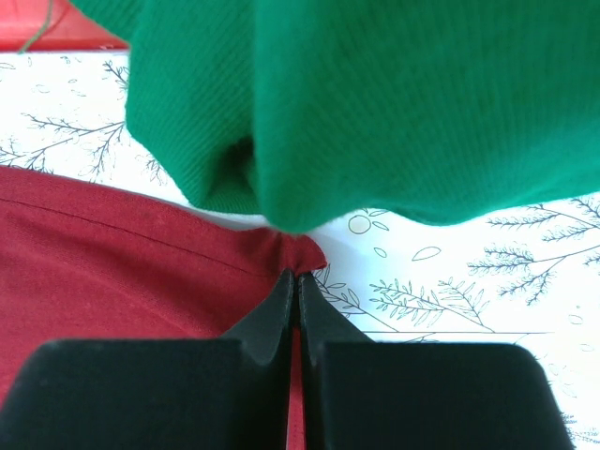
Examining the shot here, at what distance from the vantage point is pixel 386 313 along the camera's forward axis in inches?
6.17

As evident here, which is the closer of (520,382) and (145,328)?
(520,382)

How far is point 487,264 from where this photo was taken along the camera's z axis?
5.77 inches

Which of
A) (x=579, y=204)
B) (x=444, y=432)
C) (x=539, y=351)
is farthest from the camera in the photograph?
(x=539, y=351)

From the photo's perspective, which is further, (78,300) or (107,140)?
(78,300)

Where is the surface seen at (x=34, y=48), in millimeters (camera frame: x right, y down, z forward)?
(-45, -30, 61)

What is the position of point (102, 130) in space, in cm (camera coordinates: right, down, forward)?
(-7.6, -3.8, 14.1)

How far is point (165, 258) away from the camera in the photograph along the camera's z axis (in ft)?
0.503

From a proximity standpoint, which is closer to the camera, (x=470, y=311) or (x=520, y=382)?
(x=520, y=382)

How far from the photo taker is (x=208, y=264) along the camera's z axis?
153 millimetres

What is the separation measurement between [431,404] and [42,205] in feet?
0.557

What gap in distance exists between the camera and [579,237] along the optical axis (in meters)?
0.140

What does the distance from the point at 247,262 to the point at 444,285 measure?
0.082 metres

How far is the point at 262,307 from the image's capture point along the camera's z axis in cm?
10.3

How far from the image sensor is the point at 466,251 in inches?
5.72

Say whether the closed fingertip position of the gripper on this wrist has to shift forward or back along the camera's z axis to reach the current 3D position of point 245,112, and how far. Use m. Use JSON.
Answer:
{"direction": "back", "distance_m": 0.105}

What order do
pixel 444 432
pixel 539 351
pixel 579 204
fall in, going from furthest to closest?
pixel 539 351 → pixel 579 204 → pixel 444 432

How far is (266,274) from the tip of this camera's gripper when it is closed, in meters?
0.013

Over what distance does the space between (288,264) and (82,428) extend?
0.120 meters

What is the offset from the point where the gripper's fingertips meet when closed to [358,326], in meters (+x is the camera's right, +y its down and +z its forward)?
(0.027, 0.023, 0.011)

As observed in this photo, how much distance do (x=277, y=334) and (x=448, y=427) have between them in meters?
0.057

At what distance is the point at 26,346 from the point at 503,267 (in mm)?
217

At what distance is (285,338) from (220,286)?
0.081 meters

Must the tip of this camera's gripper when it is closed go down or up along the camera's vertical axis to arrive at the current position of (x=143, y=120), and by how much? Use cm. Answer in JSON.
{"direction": "up", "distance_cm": 3.4}

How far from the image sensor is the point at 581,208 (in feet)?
0.448

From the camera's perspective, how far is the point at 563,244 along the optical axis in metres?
0.141

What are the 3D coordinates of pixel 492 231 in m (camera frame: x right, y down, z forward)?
(0.075, 0.001, 0.142)
